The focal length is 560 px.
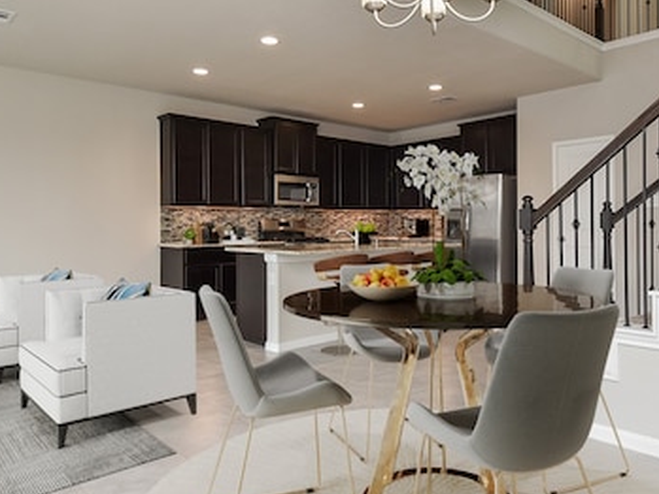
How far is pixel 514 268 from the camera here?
669 centimetres

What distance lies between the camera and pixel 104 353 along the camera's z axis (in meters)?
3.21

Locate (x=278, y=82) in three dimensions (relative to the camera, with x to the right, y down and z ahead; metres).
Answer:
(-0.57, -1.88, 6.30)

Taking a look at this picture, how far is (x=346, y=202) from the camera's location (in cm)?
867

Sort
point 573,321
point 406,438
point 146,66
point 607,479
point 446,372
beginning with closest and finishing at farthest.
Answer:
1. point 573,321
2. point 607,479
3. point 406,438
4. point 446,372
5. point 146,66

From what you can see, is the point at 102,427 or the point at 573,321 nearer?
the point at 573,321

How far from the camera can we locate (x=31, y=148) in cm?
610

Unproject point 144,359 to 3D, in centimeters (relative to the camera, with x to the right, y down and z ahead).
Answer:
(-107, 65, 336)

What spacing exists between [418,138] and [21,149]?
5.56m

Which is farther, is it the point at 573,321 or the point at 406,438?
the point at 406,438

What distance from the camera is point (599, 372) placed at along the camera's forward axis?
1.59 metres

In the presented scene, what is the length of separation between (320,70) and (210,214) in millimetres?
2724

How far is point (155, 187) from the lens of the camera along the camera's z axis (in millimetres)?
7039

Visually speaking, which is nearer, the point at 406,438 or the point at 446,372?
the point at 406,438

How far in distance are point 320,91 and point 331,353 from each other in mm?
3280

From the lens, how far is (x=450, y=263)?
2.34 meters

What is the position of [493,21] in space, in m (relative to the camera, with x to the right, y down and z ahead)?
(1.36, -1.86, 4.44)

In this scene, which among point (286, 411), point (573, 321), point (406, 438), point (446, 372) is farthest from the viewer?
point (446, 372)

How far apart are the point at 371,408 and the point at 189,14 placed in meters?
3.21

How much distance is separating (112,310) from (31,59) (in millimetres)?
3656

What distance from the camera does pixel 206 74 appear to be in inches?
238

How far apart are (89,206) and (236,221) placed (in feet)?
6.43

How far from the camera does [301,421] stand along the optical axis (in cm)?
341
